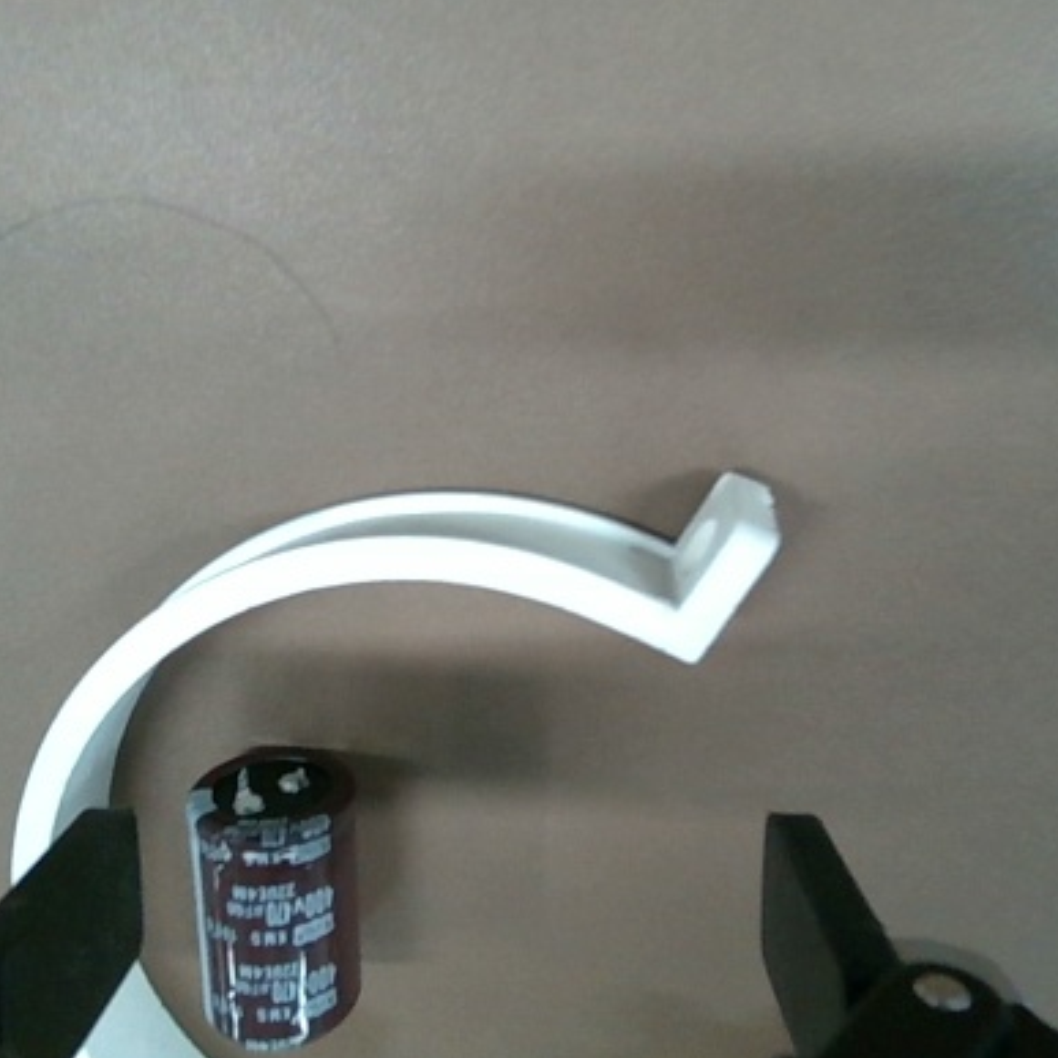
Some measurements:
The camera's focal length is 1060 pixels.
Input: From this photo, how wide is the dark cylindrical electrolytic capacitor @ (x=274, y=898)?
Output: Somewhere near 3 cm.
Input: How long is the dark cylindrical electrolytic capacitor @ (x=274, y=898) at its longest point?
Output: Maybe 5 cm.
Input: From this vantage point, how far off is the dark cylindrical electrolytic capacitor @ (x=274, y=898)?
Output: I'd say 18 cm.
